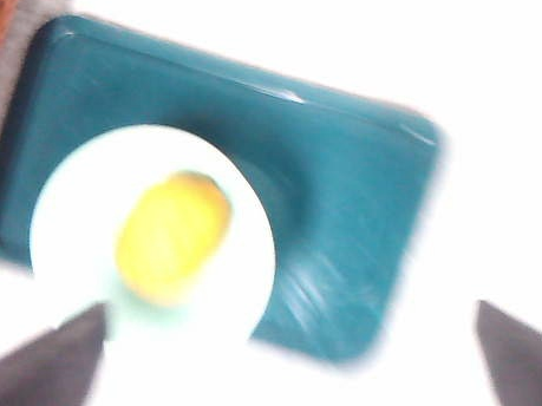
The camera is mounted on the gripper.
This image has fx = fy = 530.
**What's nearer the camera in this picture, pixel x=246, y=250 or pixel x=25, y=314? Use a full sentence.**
Of pixel x=246, y=250 and pixel x=25, y=314, the one in front from the camera's view is pixel x=246, y=250.

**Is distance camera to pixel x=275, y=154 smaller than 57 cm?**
yes

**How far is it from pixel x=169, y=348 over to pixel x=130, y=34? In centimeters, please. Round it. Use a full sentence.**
The real-world distance between pixel x=169, y=348 and pixel x=130, y=34 is approximately 19 cm.

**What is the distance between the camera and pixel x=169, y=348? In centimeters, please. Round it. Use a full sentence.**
The depth at pixel x=169, y=348 is 32 cm.

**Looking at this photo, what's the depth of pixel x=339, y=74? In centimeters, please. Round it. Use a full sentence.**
The distance from the camera to pixel x=339, y=74 comes out to 31 cm.

